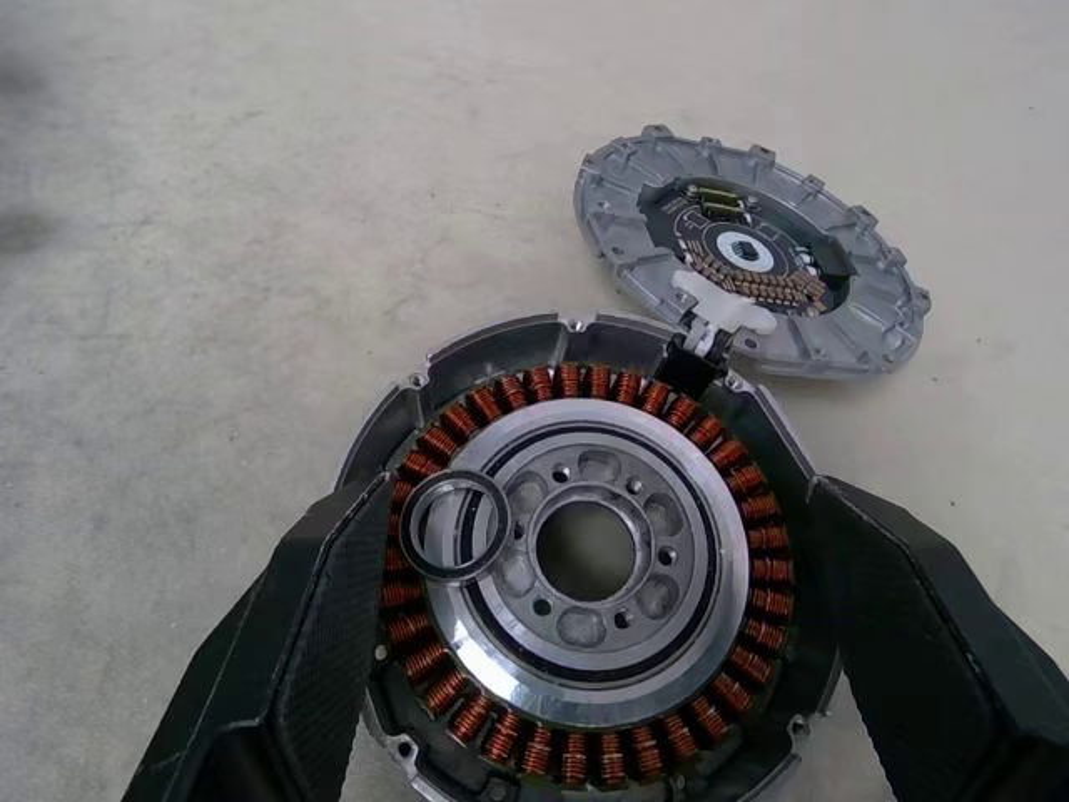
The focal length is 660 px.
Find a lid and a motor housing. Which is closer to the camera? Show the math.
Lid: at (750, 269), depth ≈ 14.0 cm
Motor housing: at (588, 550), depth ≈ 10.6 cm
Depths: 10.6 < 14.0
Closer to the camera: motor housing
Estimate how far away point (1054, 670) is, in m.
0.06
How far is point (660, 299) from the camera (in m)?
0.12
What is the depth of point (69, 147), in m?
0.16
